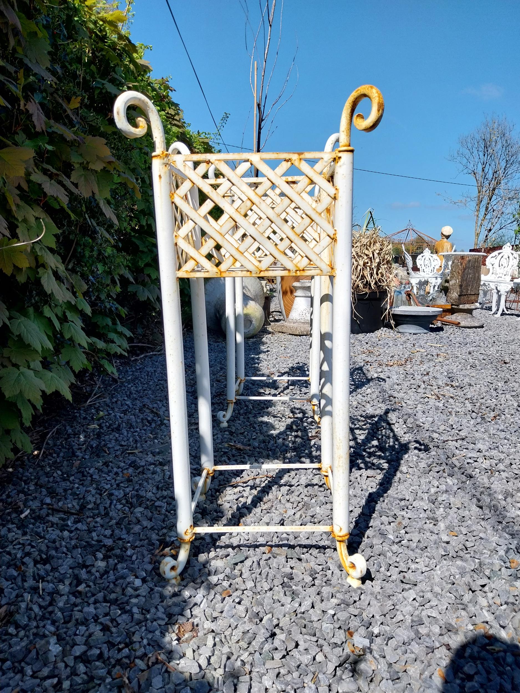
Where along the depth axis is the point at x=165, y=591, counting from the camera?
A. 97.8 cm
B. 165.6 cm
B
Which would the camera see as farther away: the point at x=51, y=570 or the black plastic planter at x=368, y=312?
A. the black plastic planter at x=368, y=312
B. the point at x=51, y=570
A
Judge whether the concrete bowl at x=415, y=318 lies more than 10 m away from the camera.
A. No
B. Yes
A
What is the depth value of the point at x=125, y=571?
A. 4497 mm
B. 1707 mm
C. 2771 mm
B
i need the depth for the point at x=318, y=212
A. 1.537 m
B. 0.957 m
A
